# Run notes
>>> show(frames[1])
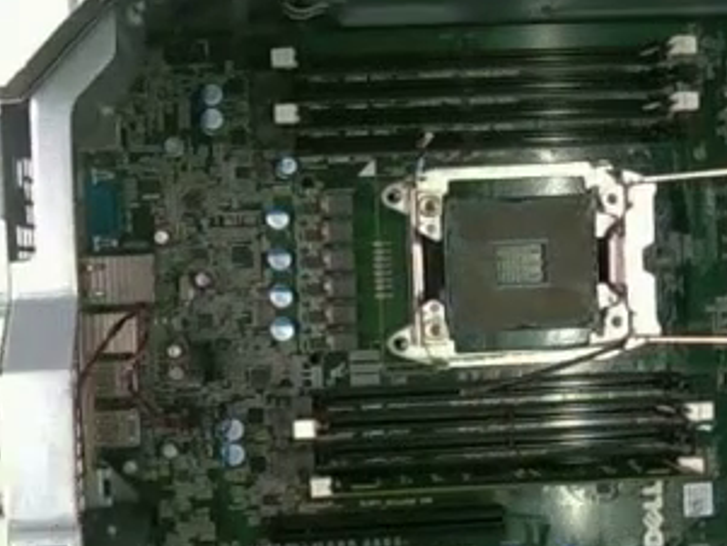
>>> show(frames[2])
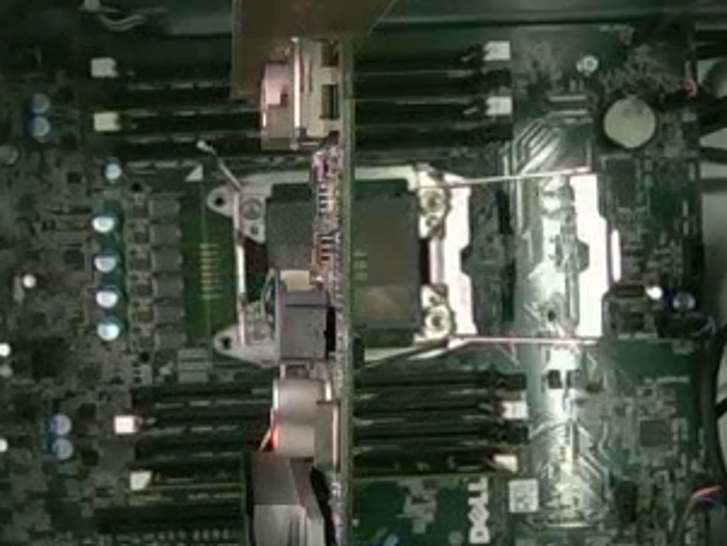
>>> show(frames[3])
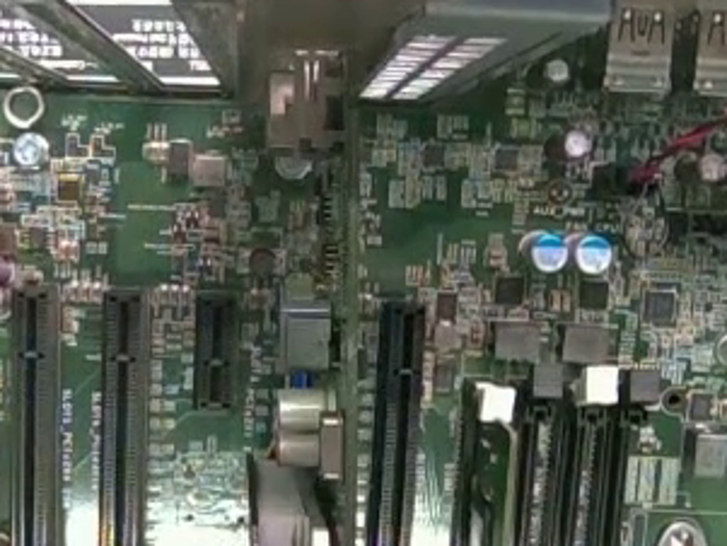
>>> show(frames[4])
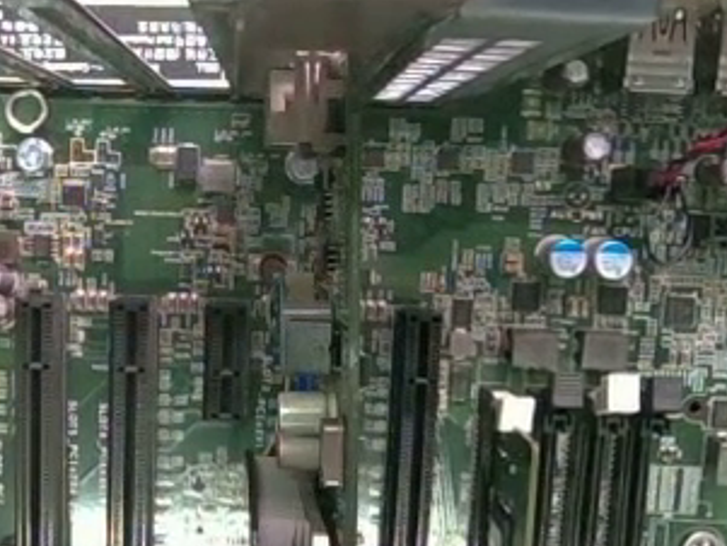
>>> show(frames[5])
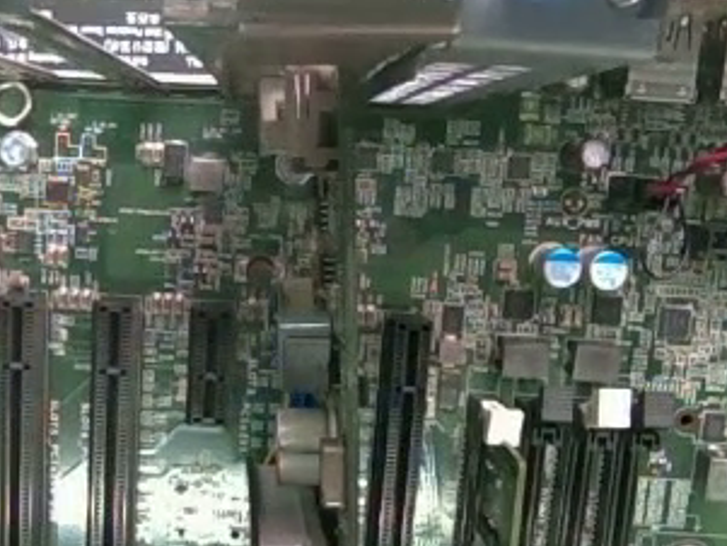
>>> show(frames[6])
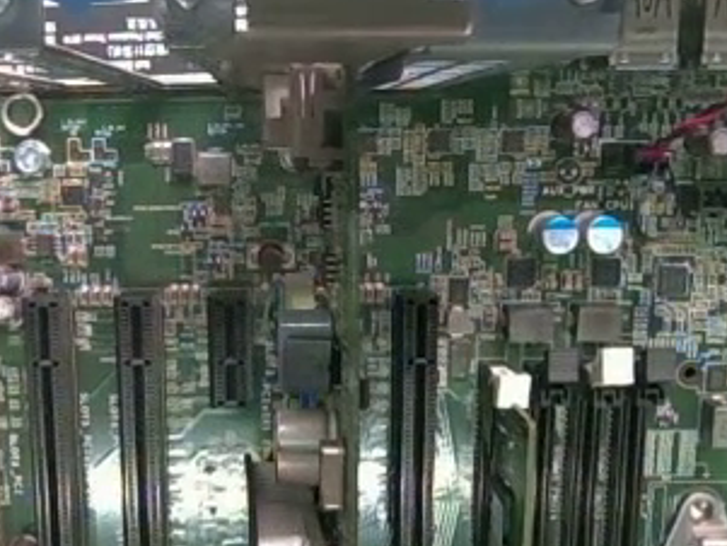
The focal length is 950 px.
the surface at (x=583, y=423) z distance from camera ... 22.1 cm
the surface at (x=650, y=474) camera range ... 22.6 cm
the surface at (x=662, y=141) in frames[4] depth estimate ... 21.3 cm
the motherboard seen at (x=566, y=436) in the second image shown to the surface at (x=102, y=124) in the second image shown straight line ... 21.7 cm
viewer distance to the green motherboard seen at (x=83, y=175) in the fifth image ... 19.6 cm
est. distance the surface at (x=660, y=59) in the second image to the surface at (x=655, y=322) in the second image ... 10.3 cm
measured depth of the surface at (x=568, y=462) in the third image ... 22.0 cm
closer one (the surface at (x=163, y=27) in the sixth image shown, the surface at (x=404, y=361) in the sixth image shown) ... The surface at (x=163, y=27) in the sixth image shown
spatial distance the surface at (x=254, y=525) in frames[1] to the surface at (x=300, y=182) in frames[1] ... 13.2 cm
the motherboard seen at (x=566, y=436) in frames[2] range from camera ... 38.7 cm
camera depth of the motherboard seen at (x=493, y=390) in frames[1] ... 37.0 cm
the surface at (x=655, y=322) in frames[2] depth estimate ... 39.0 cm
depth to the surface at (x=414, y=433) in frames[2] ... 37.6 cm
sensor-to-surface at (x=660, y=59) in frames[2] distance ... 39.1 cm
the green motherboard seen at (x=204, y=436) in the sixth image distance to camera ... 21.6 cm
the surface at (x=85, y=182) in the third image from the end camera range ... 20.2 cm
